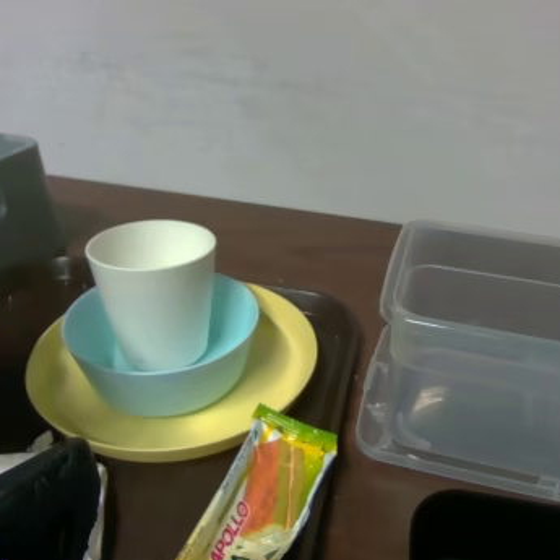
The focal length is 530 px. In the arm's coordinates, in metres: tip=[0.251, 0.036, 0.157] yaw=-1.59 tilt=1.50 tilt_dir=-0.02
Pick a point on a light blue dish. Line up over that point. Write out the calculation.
Light blue dish: at (172, 392)
Going straight down, the gripper lands: below the image
Offset right in the image: about -0.092 m
Offset up in the image: about 0.164 m
Image right, in the arm's axes = (cos(yaw), sin(yaw)) = (cos(-1.59), sin(-1.59)) = (-0.019, -1.000)
Image up, in the arm's axes = (-sin(yaw), cos(yaw)) = (1.000, -0.019)
Move = offset right * image right + offset up * image up = -0.092 * (-0.019, -1.000) + 0.164 * (1.000, -0.019) = (0.166, 0.089) m
New position = tip + move = (0.251, 0.036) + (0.166, 0.089) = (0.417, 0.125) m
Distance to move = sqrt(0.166^2 + 0.089^2) = 0.188 m
Already lined up (within 0.02 m)? 0.188 >= 0.02, so no
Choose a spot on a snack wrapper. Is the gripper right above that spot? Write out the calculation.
Snack wrapper: at (255, 518)
Going straight down, the gripper lands: below the image
Offset right in the image: about -0.036 m
Offset up in the image: about 0.100 m
Image right, in the arm's axes = (cos(yaw), sin(yaw)) = (cos(-1.59), sin(-1.59)) = (-0.019, -1.000)
Image up, in the arm's axes = (-sin(yaw), cos(yaw)) = (1.000, -0.019)
Move = offset right * image right + offset up * image up = -0.036 * (-0.019, -1.000) + 0.100 * (1.000, -0.019) = (0.101, 0.034) m
New position = tip + move = (0.251, 0.036) + (0.101, 0.034) = (0.352, 0.070) m
Distance to move = sqrt(0.101^2 + 0.034^2) = 0.107 m
Lined up (within 0.02 m)? 0.107 >= 0.02, so no
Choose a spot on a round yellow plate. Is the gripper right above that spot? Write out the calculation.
Round yellow plate: at (185, 437)
Going straight down, the gripper lands: below the image
Offset right in the image: about -0.086 m
Offset up in the image: about 0.159 m
Image right, in the arm's axes = (cos(yaw), sin(yaw)) = (cos(-1.59), sin(-1.59)) = (-0.019, -1.000)
Image up, in the arm's axes = (-sin(yaw), cos(yaw)) = (1.000, -0.019)
Move = offset right * image right + offset up * image up = -0.086 * (-0.019, -1.000) + 0.159 * (1.000, -0.019) = (0.161, 0.083) m
New position = tip + move = (0.251, 0.036) + (0.161, 0.083) = (0.412, 0.119) m
Distance to move = sqrt(0.161^2 + 0.083^2) = 0.181 m
Lined up (within 0.02 m)? 0.181 >= 0.02, so no
